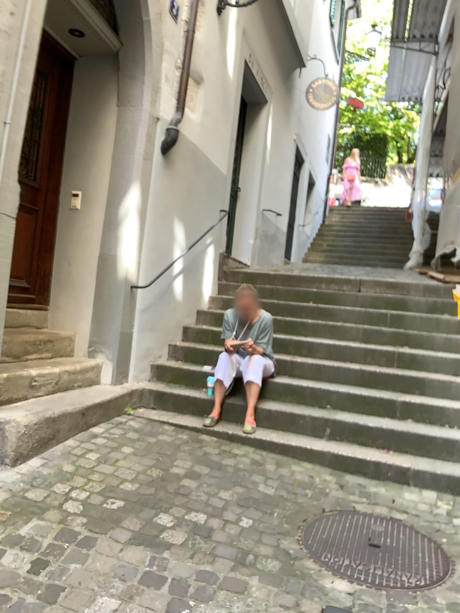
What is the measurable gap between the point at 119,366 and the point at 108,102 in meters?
2.16

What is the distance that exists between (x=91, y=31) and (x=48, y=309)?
2165 mm

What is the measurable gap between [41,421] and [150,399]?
140 cm

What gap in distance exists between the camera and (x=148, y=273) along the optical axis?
4.63m

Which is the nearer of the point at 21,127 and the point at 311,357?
the point at 21,127

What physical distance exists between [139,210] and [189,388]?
5.05ft

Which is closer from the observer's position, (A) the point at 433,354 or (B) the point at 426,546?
(B) the point at 426,546

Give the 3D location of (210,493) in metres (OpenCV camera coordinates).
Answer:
(-0.11, 1.02, 2.78)

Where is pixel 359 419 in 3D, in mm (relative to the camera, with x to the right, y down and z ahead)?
(955, 851, 3834)

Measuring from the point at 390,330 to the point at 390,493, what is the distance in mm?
2175

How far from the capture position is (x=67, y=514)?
93.1 inches

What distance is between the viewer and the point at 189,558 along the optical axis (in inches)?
85.6

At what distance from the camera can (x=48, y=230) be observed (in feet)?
14.0

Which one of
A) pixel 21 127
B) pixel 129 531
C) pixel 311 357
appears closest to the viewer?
pixel 129 531

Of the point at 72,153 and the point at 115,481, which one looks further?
the point at 72,153

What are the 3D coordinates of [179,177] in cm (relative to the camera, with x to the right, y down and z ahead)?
(-47, -117, 471)

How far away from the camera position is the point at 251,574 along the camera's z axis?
83.2 inches

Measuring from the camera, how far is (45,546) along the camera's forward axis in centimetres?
215

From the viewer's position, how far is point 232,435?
12.1 ft

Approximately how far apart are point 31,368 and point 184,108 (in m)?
2.72

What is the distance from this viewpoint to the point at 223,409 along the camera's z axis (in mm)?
4105

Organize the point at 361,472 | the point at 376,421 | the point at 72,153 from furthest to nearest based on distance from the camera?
the point at 72,153
the point at 376,421
the point at 361,472

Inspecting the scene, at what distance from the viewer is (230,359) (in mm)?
3975
